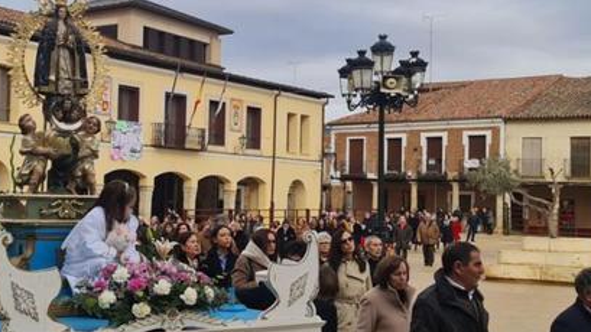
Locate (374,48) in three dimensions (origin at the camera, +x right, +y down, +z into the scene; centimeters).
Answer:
(112, -167, 1219)

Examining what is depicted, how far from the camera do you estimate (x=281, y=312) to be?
12.4 feet

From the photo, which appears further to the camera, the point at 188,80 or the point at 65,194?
the point at 188,80

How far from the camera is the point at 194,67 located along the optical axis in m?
31.9

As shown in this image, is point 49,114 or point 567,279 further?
point 567,279

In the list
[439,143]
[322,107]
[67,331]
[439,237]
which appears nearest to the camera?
[67,331]

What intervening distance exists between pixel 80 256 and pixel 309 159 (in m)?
34.0

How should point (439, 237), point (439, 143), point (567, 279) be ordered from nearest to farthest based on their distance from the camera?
point (567, 279)
point (439, 237)
point (439, 143)

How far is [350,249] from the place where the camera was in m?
7.22

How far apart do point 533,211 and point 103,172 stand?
26.7 metres

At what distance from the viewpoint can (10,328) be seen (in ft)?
9.87

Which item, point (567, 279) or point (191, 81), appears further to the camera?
point (191, 81)

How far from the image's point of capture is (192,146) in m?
31.5

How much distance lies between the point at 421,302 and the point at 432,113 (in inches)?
1826

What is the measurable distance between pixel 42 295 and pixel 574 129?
4543 cm

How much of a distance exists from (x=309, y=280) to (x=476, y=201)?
45387 millimetres

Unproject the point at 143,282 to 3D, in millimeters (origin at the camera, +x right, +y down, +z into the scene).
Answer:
(-640, 490, 3454)

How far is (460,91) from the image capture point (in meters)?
52.1

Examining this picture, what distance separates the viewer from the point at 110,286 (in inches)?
137

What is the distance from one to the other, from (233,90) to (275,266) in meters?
30.3

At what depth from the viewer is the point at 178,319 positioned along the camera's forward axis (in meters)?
3.48

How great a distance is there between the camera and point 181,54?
34.4 meters

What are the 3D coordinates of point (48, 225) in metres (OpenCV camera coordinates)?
(-1.57, 0.38, 5.17)
